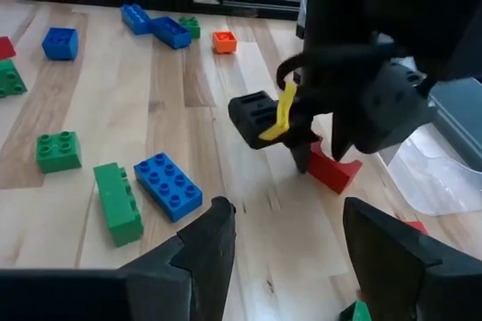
Which of the green block at (122, 214) and the blue block at (165, 183) is at the front, depth-wise? -> The green block, it seems.
To grasp the blue block at (165, 183), what opening width is needed? I need it in centimeters. -> That'd be about 3.5 centimeters.
If you measured the blue block at (165, 183) with a tape, what would you get along its longest side? I need it in centimeters. -> Roughly 6.7 centimeters at its longest.
